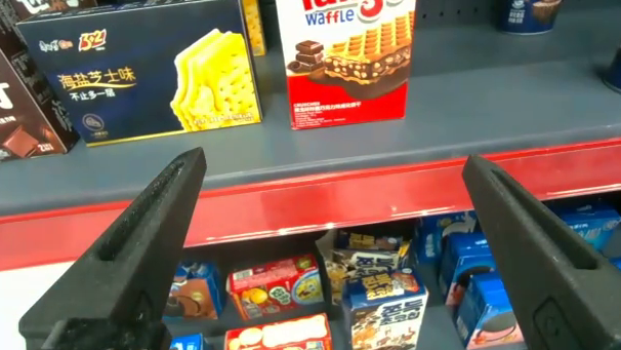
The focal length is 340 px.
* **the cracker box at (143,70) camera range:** 27 centimetres
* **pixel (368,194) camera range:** 25 centimetres
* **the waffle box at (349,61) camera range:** 26 centimetres
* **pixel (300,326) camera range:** 51 centimetres
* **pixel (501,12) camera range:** 44 centimetres
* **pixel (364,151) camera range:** 26 centimetres
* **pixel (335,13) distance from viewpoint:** 24 centimetres
